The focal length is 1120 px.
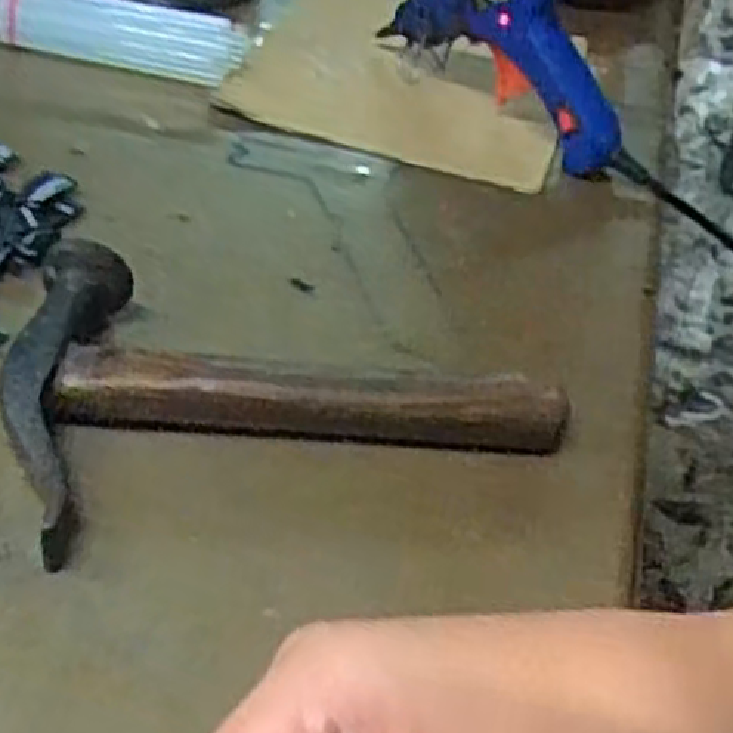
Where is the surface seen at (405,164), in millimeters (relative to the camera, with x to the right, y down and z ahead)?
(18, -92, 512)

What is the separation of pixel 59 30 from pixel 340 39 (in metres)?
0.144

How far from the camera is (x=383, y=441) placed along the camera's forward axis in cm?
38.2

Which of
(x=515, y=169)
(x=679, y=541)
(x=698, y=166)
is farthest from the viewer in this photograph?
(x=679, y=541)

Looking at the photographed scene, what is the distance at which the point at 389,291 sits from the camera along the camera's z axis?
446 millimetres

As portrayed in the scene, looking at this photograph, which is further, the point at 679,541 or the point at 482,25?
the point at 679,541

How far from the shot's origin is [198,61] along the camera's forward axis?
1.803 feet

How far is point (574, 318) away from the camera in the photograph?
1.453ft

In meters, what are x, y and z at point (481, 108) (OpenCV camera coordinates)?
(0.058, -0.130, 0.566)

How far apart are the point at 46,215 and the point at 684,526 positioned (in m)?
0.443

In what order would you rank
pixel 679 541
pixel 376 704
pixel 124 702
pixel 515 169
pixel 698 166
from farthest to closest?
pixel 679 541, pixel 698 166, pixel 515 169, pixel 124 702, pixel 376 704

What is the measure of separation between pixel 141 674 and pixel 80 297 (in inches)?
5.39

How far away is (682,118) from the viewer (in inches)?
24.34

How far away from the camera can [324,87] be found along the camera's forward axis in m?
0.557

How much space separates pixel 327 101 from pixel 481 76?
85 mm

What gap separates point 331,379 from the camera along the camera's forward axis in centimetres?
37.8

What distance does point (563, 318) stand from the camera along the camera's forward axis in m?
0.442

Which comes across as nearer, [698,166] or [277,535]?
[277,535]

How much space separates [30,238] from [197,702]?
0.206 meters

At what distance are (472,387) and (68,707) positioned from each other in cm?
16.4

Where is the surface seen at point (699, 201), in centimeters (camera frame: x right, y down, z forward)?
(18.1, -9.0, 61.8)

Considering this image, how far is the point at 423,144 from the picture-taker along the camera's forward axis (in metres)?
0.525

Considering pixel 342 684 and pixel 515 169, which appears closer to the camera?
pixel 342 684
